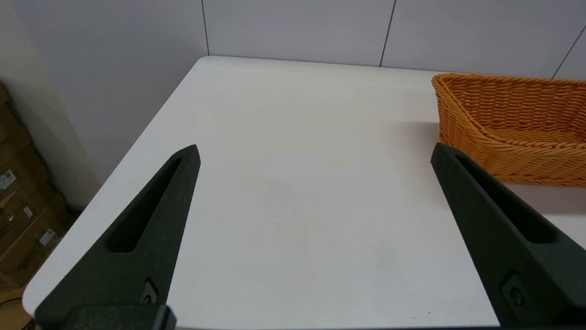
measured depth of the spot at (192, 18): 676 millimeters.
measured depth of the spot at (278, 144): 472 millimeters.
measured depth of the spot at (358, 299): 291 millimeters.
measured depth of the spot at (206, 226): 344 millimeters.
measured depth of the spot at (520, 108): 517 millimeters.
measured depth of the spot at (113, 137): 893 millimeters.
